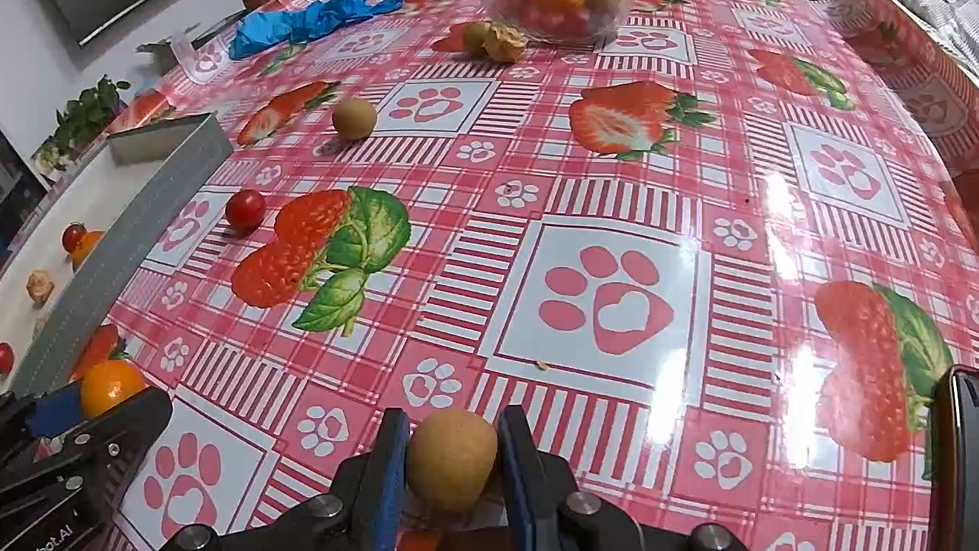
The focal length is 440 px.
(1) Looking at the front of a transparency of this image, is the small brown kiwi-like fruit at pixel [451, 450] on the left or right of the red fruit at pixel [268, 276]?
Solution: right
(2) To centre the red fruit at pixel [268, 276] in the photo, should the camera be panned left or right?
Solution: left
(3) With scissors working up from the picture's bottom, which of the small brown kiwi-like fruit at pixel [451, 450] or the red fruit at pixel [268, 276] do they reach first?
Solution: the small brown kiwi-like fruit
